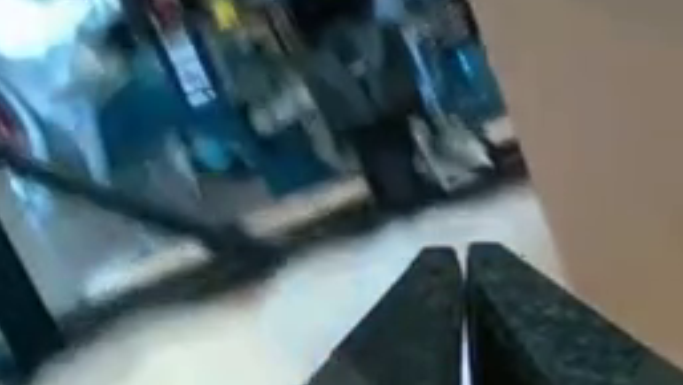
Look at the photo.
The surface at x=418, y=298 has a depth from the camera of 0.09 metres.
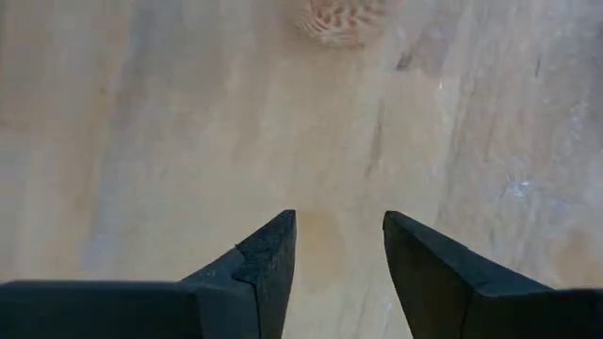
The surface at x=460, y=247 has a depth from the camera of 0.07 metres.
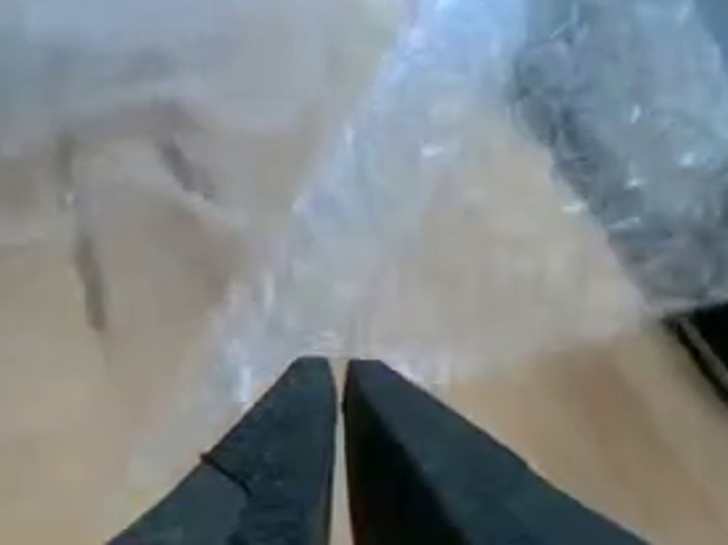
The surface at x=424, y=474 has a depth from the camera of 0.07 metres.
